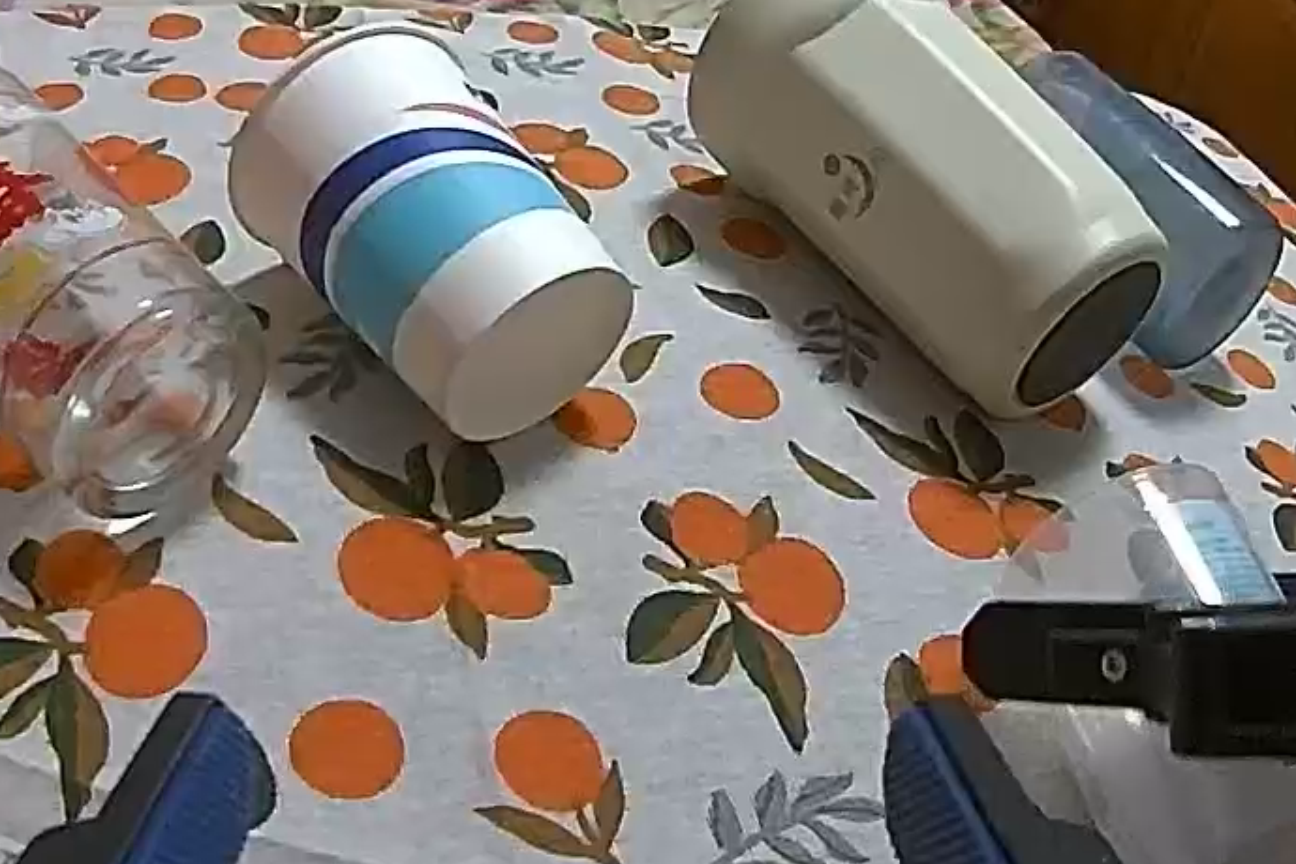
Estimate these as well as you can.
Seen from the camera, does reaching the striped paper cup from its left put the hand between the blue tumbler and the striped paper cup?

no

Should a gripper that must stay clear of the striped paper cup avoid moving right from the blue tumbler, as seen by the camera?

no

